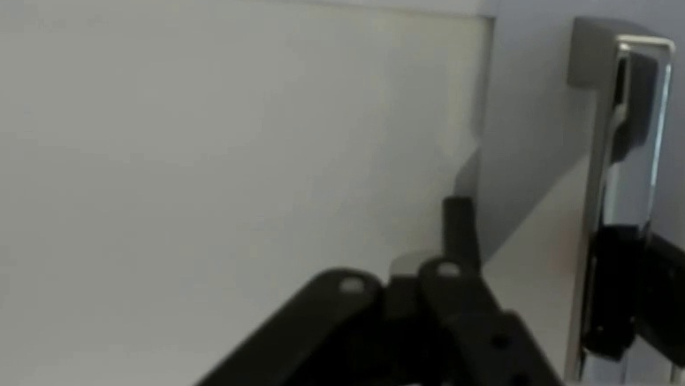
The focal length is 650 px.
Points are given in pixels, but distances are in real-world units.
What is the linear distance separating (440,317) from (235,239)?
8.0 cm

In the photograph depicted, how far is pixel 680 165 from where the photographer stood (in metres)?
0.160

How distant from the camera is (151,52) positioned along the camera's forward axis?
0.169 metres

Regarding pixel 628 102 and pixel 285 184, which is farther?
pixel 285 184

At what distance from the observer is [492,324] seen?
10.0 centimetres

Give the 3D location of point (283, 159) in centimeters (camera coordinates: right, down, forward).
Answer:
(-1.5, -0.9, 16.9)

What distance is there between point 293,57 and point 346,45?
14mm

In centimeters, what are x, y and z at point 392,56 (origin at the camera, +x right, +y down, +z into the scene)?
(1.3, -3.5, 16.2)

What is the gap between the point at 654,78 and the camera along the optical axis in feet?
0.425

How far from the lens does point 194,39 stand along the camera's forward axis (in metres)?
0.168

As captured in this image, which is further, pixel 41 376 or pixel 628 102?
pixel 41 376

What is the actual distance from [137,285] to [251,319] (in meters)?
0.031

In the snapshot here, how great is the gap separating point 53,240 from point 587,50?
0.144 meters

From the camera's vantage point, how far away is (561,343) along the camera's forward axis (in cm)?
16.9

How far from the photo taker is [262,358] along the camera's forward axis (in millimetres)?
102

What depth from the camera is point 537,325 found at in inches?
6.67

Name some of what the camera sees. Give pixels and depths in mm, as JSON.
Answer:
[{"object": "handle", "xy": [631, 194], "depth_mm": 134}]

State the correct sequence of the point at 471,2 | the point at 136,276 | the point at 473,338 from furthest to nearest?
the point at 136,276, the point at 471,2, the point at 473,338
